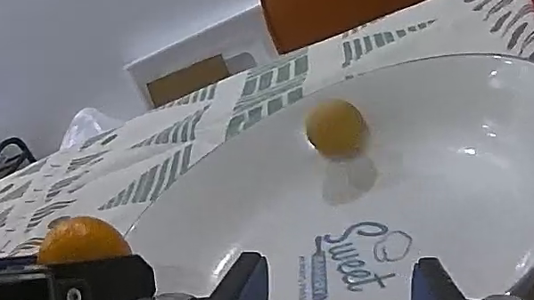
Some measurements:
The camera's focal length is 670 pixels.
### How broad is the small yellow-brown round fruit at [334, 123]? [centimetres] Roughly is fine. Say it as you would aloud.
Three centimetres.

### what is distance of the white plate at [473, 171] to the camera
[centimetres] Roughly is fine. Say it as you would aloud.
Twenty-eight centimetres.

